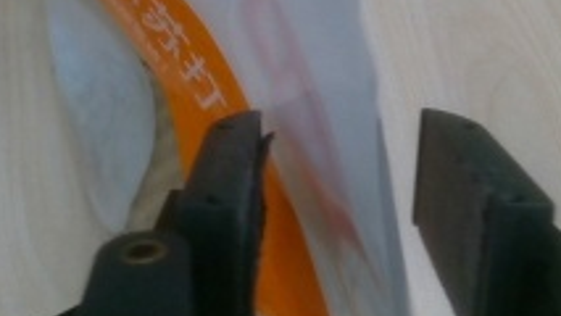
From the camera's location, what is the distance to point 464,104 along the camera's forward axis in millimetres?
242

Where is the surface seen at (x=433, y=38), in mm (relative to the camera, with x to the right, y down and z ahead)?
(67, -53, 249)

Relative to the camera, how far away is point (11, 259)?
230 mm

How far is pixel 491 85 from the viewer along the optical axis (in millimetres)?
244

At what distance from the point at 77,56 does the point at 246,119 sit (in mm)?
169

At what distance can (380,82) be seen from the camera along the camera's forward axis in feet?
0.801

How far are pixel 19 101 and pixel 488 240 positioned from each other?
0.725 ft

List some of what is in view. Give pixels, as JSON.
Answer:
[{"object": "bag", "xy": [259, 11]}]

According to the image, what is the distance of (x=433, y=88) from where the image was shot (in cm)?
24.4

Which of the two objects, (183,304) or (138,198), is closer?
(183,304)

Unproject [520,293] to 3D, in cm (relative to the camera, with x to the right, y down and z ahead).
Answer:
(3.2, 1.8, 7.6)

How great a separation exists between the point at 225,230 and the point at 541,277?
0.041 metres

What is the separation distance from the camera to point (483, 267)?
7.6 cm

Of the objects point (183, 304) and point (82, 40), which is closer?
point (183, 304)

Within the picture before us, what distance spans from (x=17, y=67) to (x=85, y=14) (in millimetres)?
37

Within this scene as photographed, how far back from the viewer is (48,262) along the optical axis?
230 mm

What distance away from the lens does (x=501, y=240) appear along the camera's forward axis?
74 mm
